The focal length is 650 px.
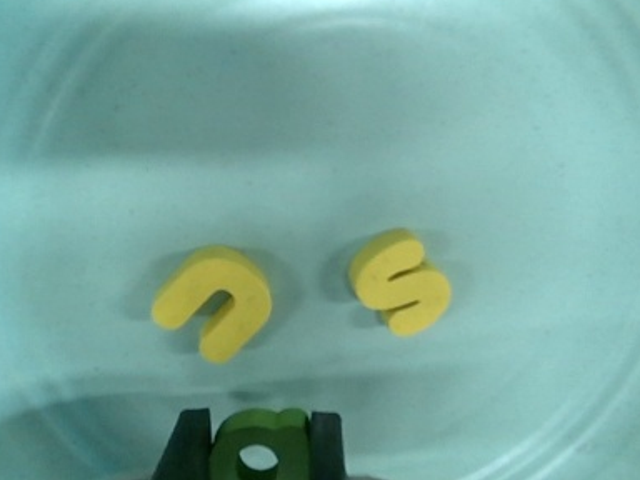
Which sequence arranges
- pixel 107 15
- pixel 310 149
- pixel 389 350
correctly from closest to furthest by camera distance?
pixel 107 15 → pixel 310 149 → pixel 389 350

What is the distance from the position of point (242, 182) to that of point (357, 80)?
0.113ft

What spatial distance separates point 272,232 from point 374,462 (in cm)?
7.3

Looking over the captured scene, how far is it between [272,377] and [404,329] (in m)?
0.036

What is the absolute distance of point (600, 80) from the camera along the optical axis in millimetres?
148

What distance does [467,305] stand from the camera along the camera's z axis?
167 mm

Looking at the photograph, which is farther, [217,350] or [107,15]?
[217,350]

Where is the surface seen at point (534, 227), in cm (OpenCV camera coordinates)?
(5.3, -0.3, 16.1)

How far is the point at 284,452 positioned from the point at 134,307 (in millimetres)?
49

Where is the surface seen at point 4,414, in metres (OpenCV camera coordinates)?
(-0.072, 0.040, 0.146)

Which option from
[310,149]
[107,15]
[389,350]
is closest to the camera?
[107,15]

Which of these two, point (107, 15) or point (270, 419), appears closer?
point (107, 15)

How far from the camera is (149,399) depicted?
0.163m

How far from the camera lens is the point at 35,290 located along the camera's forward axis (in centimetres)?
14.5

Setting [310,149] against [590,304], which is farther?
[590,304]

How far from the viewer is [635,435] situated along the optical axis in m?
0.174

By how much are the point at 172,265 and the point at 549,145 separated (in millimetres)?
94

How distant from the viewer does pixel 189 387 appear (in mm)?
163

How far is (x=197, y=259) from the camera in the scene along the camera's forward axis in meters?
0.147

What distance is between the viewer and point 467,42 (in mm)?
143

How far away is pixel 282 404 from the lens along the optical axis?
0.168m

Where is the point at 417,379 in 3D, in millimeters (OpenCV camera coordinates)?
(26, 37, 172)

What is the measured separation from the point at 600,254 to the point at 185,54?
0.369ft
